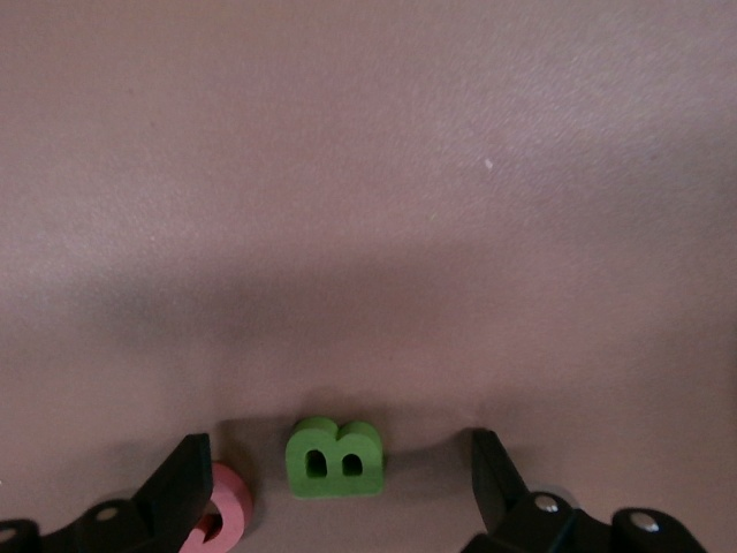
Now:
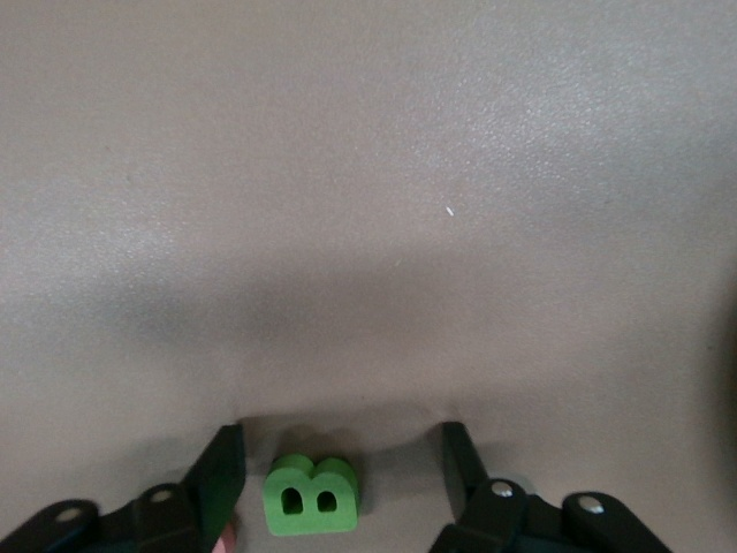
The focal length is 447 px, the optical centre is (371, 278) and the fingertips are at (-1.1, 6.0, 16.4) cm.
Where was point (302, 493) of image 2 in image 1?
[326, 456]
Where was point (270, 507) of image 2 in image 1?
[292, 470]
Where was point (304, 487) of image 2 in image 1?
[329, 450]
